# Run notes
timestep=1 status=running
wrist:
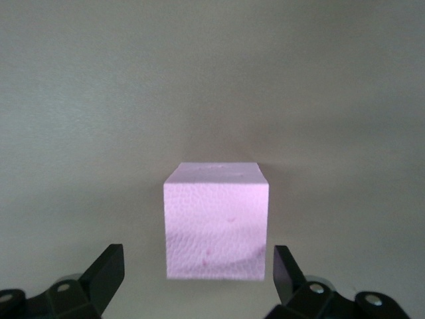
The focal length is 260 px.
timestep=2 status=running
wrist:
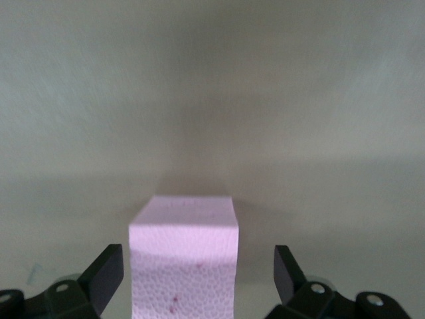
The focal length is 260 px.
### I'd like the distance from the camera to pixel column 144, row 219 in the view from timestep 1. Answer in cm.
Approximately 21.7cm.

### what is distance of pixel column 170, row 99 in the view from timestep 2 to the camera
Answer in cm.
18.9cm from the camera.

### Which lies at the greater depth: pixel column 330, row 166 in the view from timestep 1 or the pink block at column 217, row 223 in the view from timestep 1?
Pixel column 330, row 166 in the view from timestep 1, it's more distant.

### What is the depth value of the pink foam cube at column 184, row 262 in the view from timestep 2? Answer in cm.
13.4cm.

